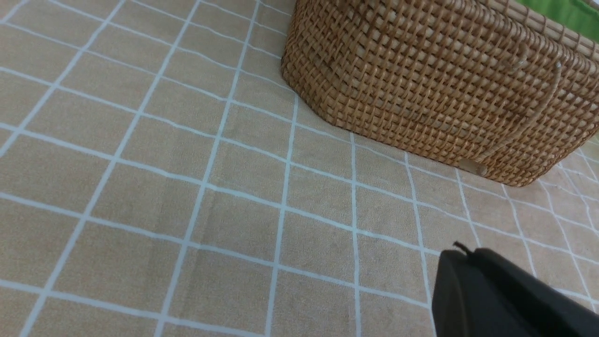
The Euclidean distance from the surface at column 328, row 29 to the surface at column 300, row 294 measures 18.5 centimeters.
Between the surface at column 294, row 84 and the surface at column 418, row 84, the nearer to the camera turns out to be the surface at column 418, row 84.
Measured from the camera, the surface at column 69, row 232 is 20.1 centimeters away.
